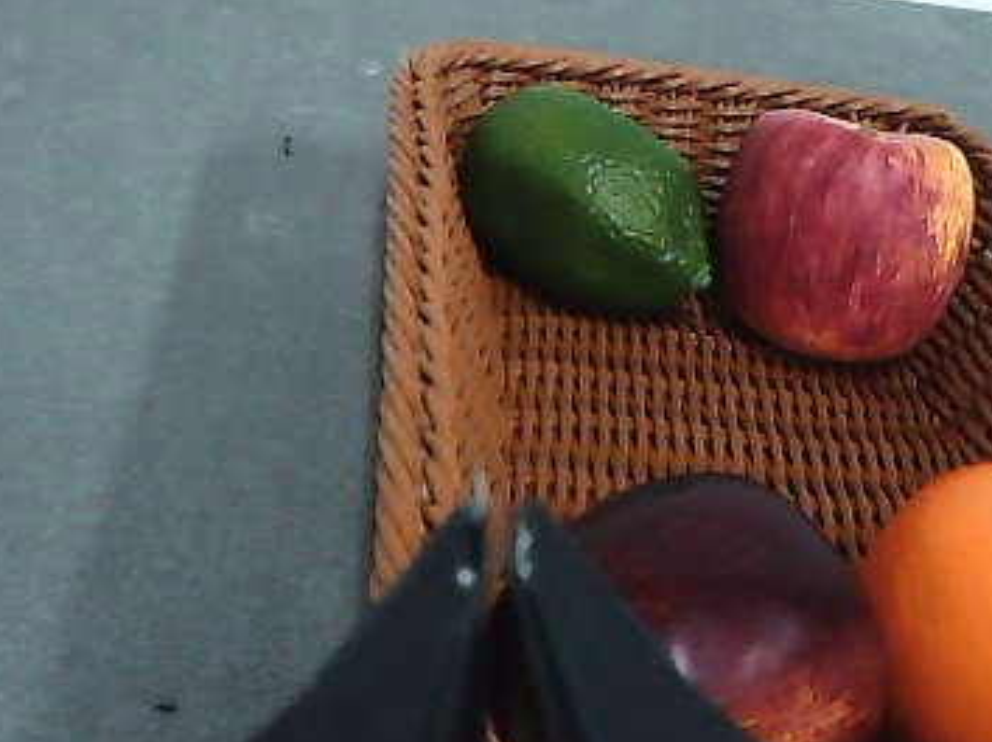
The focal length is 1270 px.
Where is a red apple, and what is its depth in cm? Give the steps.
Position in the image: (844, 222)
Opposite edges: (721, 214), (966, 265)
Apparent span = √((966 - 721)² + (265 - 214)²) = 250 px
Real span ≈ 6.8 cm
Depth = focal length × real span / apparent span = 1270 × 6.8 / 250 = 34.5 cm
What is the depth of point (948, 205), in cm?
35.0
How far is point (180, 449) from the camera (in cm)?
31.8
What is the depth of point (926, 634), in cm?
23.1
